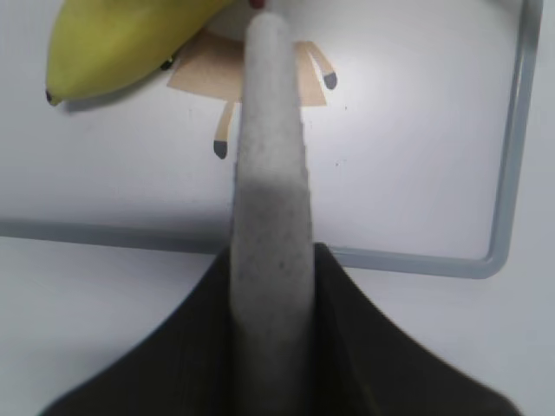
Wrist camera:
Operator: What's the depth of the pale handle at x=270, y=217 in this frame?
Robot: Approx. 89 mm.
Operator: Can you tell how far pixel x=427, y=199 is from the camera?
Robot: Approx. 178 mm.
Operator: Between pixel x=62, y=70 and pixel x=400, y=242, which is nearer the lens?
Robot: Pixel x=62, y=70.
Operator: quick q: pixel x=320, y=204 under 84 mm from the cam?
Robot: No.
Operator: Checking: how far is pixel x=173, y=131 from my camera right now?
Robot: Approx. 171 mm.
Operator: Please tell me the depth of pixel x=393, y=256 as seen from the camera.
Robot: Approx. 178 mm.
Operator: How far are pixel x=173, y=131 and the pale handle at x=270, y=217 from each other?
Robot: Approx. 96 mm.
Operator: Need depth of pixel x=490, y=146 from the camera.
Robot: Approx. 176 mm.
